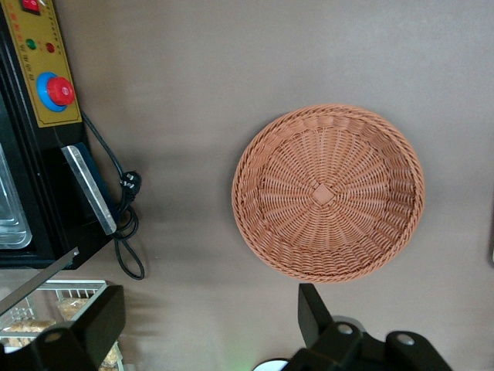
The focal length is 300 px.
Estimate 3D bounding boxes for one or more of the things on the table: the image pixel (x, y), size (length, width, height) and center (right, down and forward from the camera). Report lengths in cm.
round wicker basket: [331, 192]; [28.3, 28.1, 5.6]; [12.4, 1.5, 49.1] cm

